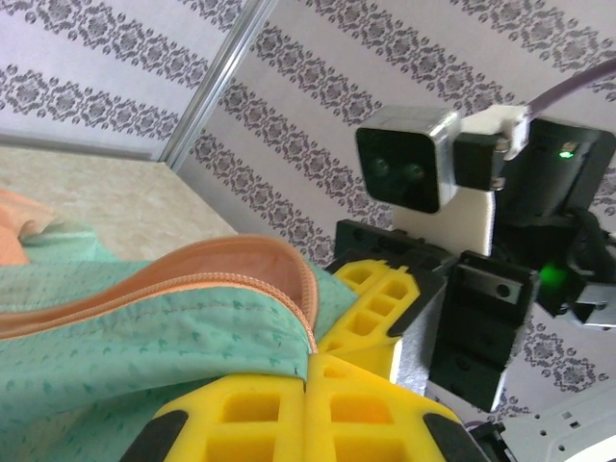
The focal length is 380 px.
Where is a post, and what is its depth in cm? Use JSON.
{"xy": [217, 82], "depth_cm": 81.7}
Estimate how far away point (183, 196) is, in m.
0.764
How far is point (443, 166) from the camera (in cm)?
15.6
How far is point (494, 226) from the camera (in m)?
0.233
